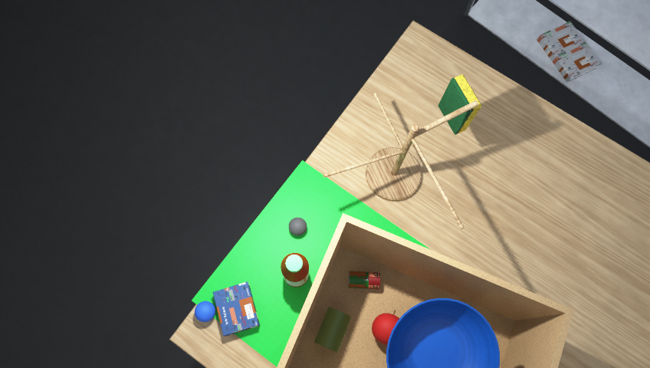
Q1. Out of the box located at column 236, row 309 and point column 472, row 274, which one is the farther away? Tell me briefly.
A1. The box located at column 236, row 309 is the more distant one.

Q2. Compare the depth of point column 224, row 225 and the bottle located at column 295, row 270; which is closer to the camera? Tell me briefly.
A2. The bottle located at column 295, row 270 is closest.

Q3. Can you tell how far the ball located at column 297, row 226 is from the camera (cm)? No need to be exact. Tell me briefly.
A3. Maybe 106 centimetres.

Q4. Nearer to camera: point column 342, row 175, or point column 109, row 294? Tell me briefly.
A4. Point column 342, row 175.

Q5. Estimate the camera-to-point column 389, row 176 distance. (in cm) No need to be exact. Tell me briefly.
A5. Roughly 112 centimetres from the viewpoint.

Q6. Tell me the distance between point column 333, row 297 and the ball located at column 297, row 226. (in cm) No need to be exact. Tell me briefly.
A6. They're about 16 centimetres apart.

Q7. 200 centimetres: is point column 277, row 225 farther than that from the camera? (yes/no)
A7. No

